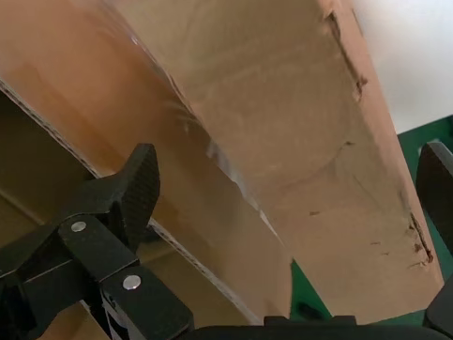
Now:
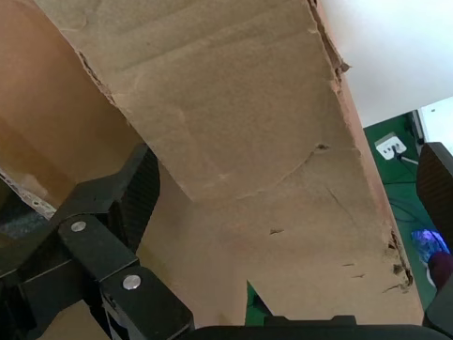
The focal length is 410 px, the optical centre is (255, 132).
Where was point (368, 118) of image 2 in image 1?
[402, 122]
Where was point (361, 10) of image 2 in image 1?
[396, 21]
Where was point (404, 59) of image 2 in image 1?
[439, 65]
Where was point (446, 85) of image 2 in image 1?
out of view
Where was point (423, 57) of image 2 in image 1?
out of view
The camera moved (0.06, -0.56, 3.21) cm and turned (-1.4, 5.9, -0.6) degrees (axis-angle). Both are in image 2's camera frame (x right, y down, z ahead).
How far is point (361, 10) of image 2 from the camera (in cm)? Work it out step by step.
In image 1: (396, 21)
Lens distortion: small
Corrected for the turn = (396, 21) rotated by (1.4, -5.9, 0.6) degrees = (352, 15)
Shift in x = 352 − 361 = -9 px, too small to triangulate
Depth by eye ≈ 33.0 cm
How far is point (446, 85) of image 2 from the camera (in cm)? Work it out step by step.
In image 1: out of view, so can't triangulate
Depth by eye ≈ 37.7 cm
